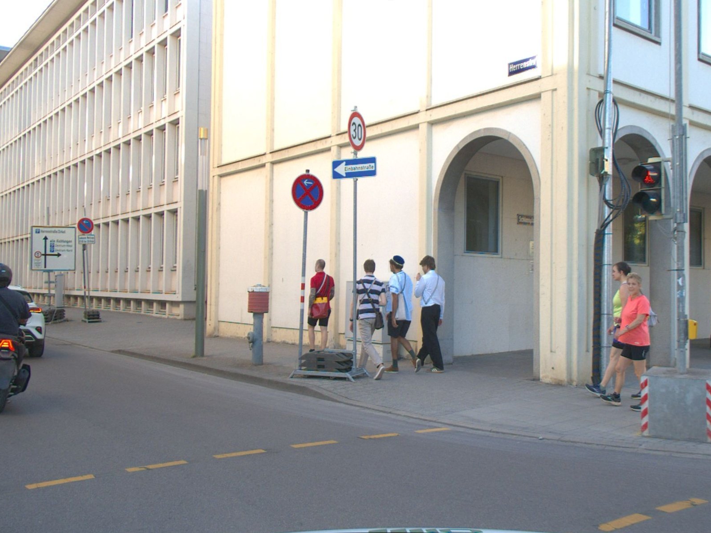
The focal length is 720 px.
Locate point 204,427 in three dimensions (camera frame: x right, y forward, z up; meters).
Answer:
(-1.61, 7.74, -1.64)

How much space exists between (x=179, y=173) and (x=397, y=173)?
15113 mm

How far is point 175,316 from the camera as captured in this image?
27140 millimetres

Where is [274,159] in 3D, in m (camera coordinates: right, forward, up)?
(-1.92, 17.05, 2.41)

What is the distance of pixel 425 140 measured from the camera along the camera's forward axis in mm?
12739

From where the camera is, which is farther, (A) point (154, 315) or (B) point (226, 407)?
(A) point (154, 315)

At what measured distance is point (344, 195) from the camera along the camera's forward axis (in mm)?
14950

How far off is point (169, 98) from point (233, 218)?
35.6ft

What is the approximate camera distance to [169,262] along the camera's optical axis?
27634 mm

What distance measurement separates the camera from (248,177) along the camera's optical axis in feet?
60.1

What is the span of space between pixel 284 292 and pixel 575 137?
845 cm

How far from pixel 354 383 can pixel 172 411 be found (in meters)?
2.92

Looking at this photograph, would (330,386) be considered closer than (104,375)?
Yes

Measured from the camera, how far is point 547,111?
1050 centimetres

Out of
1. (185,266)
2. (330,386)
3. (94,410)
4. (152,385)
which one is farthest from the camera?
(185,266)

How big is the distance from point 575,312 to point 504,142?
4.01 metres

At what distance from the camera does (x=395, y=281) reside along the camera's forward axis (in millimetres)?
11337

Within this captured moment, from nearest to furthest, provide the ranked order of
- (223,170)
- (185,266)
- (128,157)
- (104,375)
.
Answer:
(104,375) < (223,170) < (185,266) < (128,157)

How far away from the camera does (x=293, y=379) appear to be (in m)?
11.3

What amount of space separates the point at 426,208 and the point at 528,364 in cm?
315

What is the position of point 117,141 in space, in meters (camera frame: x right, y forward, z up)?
(-10.55, 32.39, 5.30)

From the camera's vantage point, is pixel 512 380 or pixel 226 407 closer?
pixel 226 407

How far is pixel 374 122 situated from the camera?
45.7 ft
